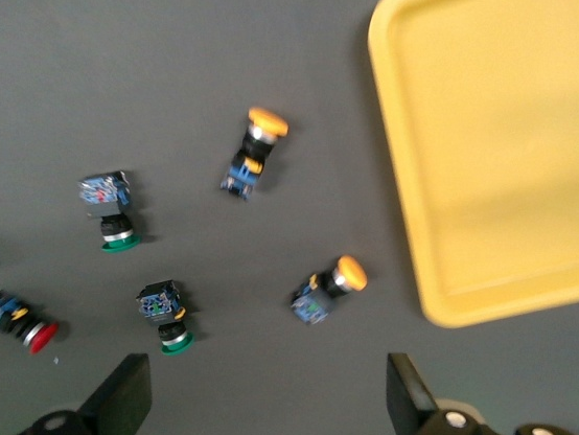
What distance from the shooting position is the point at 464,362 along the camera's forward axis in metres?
0.482

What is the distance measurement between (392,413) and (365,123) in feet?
0.960

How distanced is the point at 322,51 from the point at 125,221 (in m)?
0.251

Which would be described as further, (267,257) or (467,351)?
(467,351)

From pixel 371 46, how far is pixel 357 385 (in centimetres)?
38.8

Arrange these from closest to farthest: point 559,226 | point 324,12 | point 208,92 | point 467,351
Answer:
1. point 324,12
2. point 208,92
3. point 559,226
4. point 467,351

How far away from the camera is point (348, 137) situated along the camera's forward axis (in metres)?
0.389

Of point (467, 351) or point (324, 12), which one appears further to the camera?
point (467, 351)

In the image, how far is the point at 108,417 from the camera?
0.386 feet

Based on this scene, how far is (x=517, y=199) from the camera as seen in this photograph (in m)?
0.405

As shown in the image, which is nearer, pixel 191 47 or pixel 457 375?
pixel 191 47

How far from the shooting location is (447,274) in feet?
1.439

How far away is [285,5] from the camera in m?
0.349

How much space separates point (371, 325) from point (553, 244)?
21.1 cm

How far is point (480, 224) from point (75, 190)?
41.9 cm

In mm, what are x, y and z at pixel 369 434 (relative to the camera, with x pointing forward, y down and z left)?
(530, 289, -106)

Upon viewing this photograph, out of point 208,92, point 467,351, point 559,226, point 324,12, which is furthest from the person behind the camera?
point 467,351

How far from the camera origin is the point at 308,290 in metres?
0.424

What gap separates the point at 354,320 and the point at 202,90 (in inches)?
11.70

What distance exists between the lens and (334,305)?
0.458 m

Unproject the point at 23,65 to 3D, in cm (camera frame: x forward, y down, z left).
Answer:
(37.3, -14.1, 24.7)

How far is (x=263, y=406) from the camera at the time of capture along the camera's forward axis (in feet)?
1.691

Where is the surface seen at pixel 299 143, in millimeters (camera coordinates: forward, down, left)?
(393, -71, -9)
